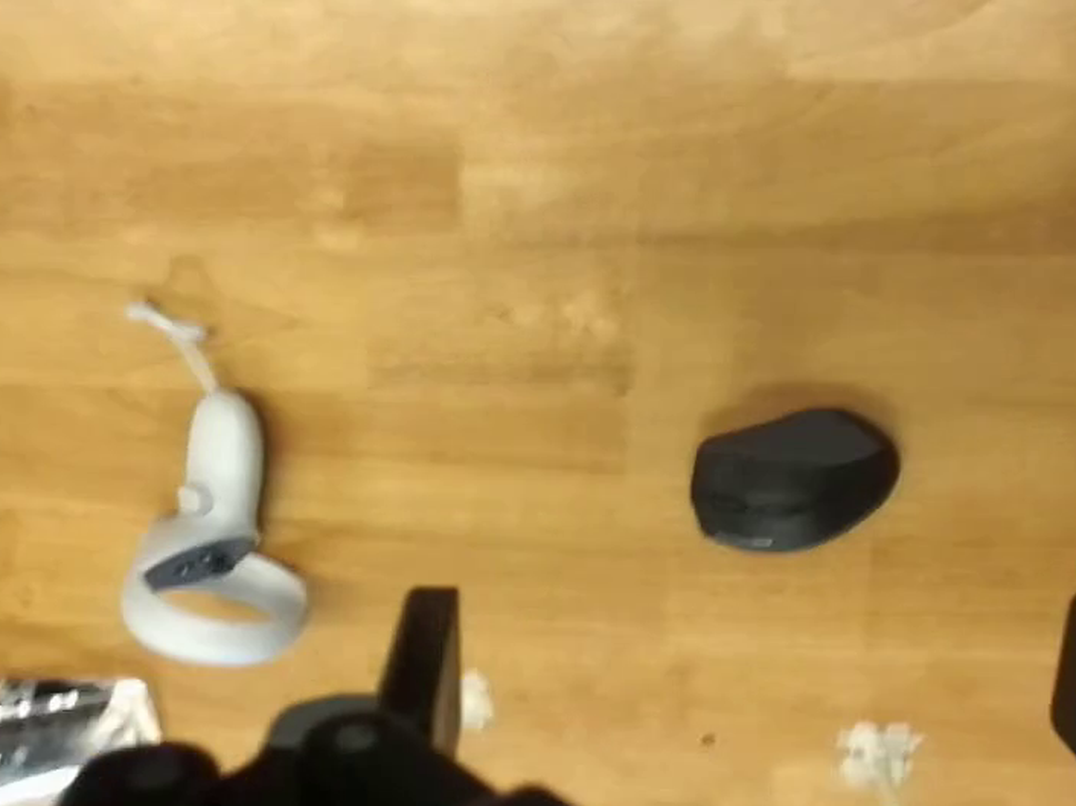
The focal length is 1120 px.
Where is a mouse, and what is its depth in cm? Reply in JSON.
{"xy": [794, 479], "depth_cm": 54.6}
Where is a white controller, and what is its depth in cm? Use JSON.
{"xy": [223, 482], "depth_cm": 58.0}
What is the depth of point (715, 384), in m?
0.562
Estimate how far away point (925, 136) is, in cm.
49.8
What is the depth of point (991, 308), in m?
0.532
